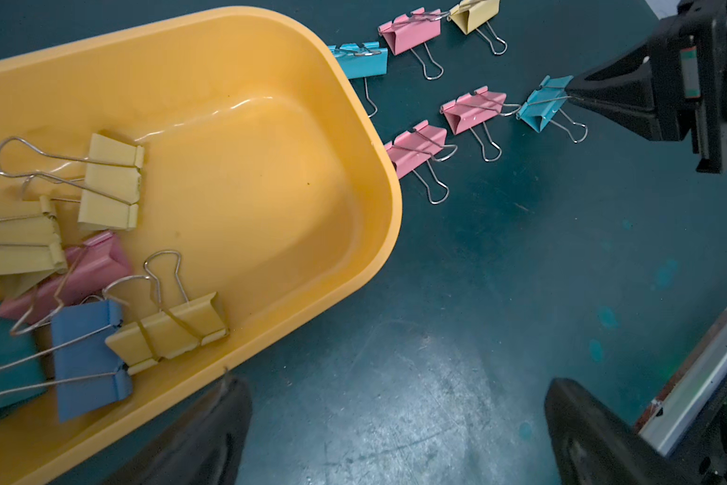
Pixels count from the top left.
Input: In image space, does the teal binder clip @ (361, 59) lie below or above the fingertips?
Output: above
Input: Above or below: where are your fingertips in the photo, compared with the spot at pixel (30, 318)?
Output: below
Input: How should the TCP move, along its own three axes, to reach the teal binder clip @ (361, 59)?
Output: 29 millimeters left, 80 millimeters up, 211 millimeters forward
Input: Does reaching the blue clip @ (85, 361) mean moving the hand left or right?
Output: left
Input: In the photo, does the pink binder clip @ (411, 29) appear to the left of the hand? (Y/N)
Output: N
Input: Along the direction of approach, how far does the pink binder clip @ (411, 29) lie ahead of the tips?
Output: approximately 245 millimeters
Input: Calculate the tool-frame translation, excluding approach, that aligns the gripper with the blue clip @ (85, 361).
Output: 160 millimeters left, 46 millimeters down
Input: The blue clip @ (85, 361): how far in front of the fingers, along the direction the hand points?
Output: approximately 51 millimeters
